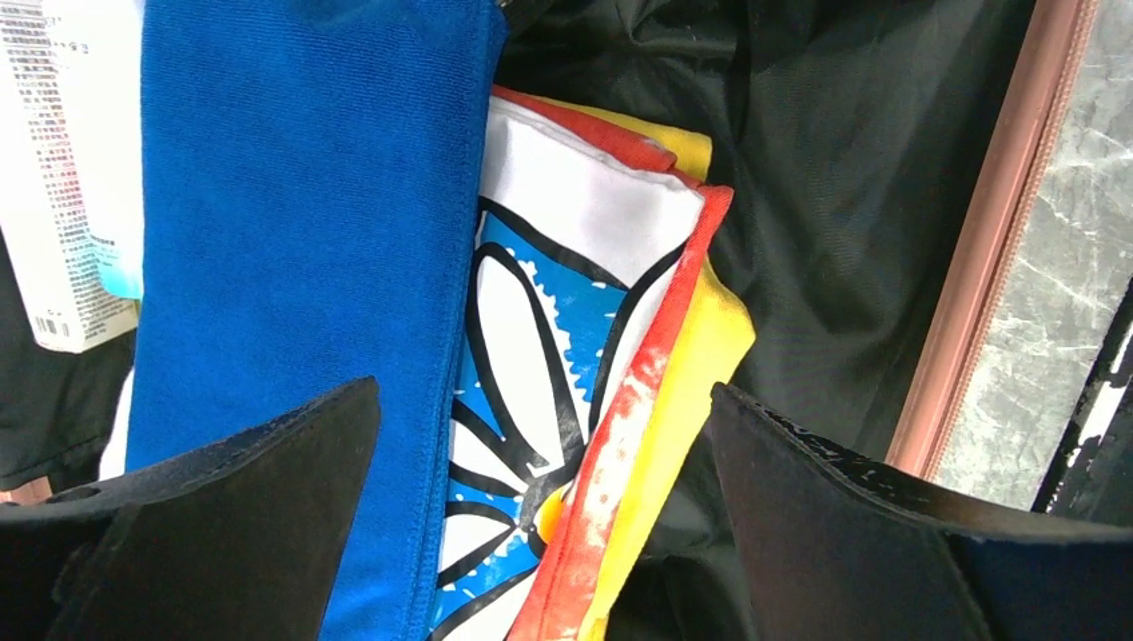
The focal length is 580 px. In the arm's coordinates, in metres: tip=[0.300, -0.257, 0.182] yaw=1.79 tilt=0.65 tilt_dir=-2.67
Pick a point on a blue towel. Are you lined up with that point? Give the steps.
Blue towel: at (317, 96)
Spot straight below the gripper: (577, 335)
Offset right in the picture ≈ -0.096 m
Offset up in the picture ≈ 0.080 m
Picture right, in the arm's axes = (cos(yaw), sin(yaw)) = (cos(1.79), sin(1.79)) = (-0.217, 0.976)
Picture up, in the arm's axes = (-sin(yaw), cos(yaw)) = (-0.976, -0.217)
Move = offset right * picture right + offset up * picture up = -0.096 * (-0.217, 0.976) + 0.080 * (-0.976, -0.217) = (-0.057, -0.111) m
New position = tip + move = (0.300, -0.257) + (-0.057, -0.111) = (0.243, -0.368) m
Length of the move = sqrt((-0.057)^2 + (-0.111)^2) = 0.125 m
Lined up (within 0.02 m)? 0.125 >= 0.02, so no
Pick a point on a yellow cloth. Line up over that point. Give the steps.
Yellow cloth: at (718, 333)
Spot straight below the gripper: (577, 335)
Offset right in the picture ≈ 0.052 m
Offset up in the picture ≈ -0.012 m
Picture right, in the arm's axes = (cos(yaw), sin(yaw)) = (cos(1.79), sin(1.79)) = (-0.217, 0.976)
Picture up, in the arm's axes = (-sin(yaw), cos(yaw)) = (-0.976, -0.217)
Move = offset right * picture right + offset up * picture up = 0.052 * (-0.217, 0.976) + (-0.012) * (-0.976, -0.217) = (0.000, 0.053) m
New position = tip + move = (0.300, -0.257) + (0.000, 0.053) = (0.300, -0.204) m
Length of the move = sqrt(0.000^2 + 0.053^2) = 0.053 m
Lined up before moving (within 0.02 m)? 0.053 >= 0.02, so no
